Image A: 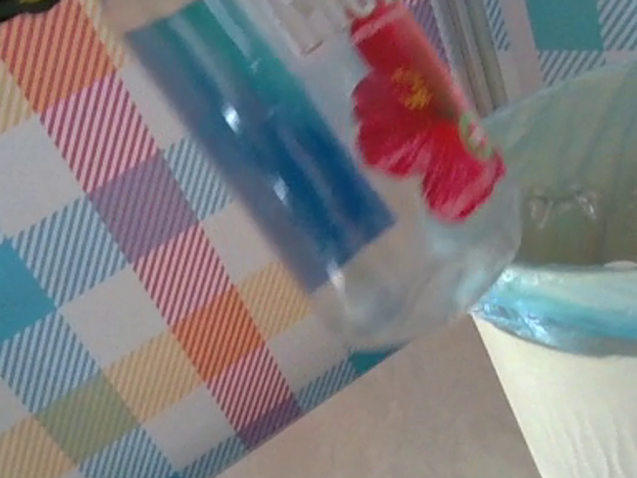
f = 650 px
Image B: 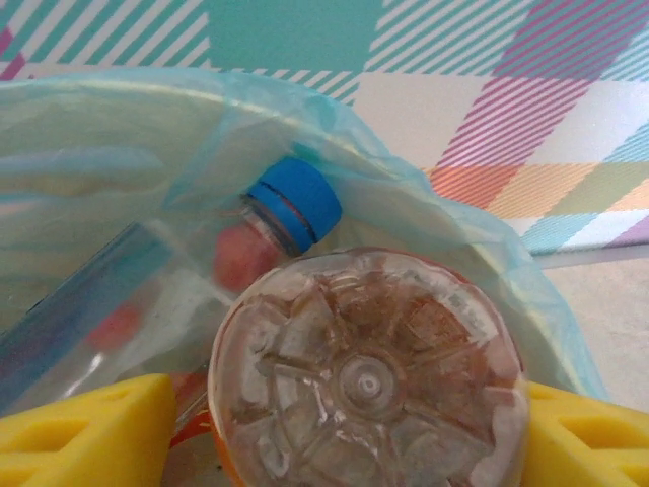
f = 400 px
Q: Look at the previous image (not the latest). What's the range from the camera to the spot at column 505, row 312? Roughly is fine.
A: 14 inches
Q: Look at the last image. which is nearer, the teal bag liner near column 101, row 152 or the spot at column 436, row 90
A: The teal bag liner near column 101, row 152
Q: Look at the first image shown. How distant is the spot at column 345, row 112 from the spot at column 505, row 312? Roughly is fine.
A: 9 inches
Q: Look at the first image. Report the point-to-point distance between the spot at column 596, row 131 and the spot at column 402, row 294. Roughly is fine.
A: 16 inches
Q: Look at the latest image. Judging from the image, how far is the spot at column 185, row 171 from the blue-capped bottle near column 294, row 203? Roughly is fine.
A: 2 inches
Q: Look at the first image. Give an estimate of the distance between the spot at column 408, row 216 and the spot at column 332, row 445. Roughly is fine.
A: 23 inches
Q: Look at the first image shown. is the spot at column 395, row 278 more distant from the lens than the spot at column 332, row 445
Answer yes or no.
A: No
